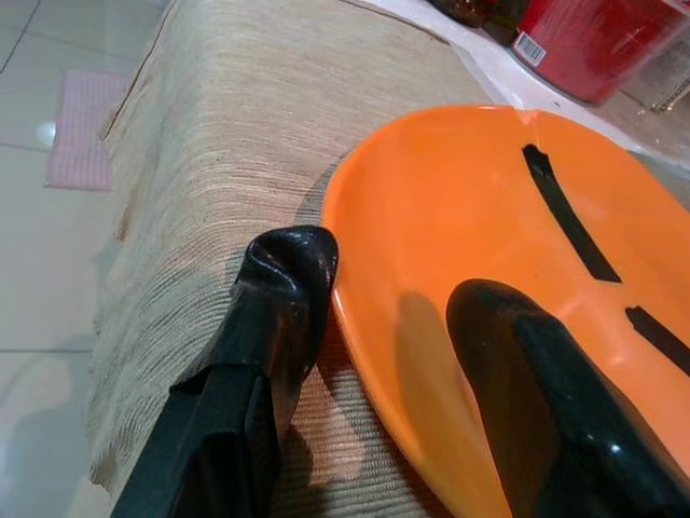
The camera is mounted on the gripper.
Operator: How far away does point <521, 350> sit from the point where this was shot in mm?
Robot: roughly 72mm
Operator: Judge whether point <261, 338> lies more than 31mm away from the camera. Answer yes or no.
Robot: yes
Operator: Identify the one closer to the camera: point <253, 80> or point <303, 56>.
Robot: point <253, 80>
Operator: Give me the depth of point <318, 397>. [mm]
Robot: roughly 98mm
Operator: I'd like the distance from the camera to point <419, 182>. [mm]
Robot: roughly 174mm
